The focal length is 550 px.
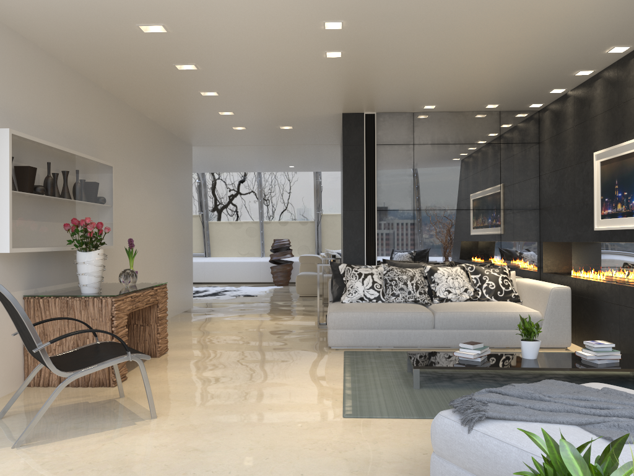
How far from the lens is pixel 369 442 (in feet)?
10.6

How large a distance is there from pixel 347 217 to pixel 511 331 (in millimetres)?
2568

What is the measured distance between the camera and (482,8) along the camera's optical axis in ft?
13.3

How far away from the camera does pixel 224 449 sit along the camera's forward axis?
3.15 m

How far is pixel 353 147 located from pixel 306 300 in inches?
173

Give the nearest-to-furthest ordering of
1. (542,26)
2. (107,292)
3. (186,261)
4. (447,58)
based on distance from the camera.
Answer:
(542,26), (107,292), (447,58), (186,261)

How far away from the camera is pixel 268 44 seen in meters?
4.79

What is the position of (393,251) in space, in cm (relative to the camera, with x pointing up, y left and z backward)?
(-18, -102, -734)

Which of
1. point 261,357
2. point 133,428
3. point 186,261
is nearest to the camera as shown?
point 133,428

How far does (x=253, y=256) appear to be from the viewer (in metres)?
15.5

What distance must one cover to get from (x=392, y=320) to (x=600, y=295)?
213 cm

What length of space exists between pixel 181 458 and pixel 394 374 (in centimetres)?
230

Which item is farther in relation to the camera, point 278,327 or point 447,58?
point 278,327

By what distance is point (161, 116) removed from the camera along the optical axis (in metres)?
7.55

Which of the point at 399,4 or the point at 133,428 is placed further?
the point at 399,4

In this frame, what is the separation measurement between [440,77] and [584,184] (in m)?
1.95

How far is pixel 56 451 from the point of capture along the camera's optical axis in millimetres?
3135

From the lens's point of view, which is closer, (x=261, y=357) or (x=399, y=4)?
(x=399, y=4)

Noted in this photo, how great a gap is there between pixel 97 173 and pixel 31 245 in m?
1.41

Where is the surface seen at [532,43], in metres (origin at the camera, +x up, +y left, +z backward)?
(1.69, -1.88, -4.79)

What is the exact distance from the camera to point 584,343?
15.0ft

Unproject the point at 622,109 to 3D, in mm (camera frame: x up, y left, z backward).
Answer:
(1207, -2871, -5160)

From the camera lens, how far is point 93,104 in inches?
231
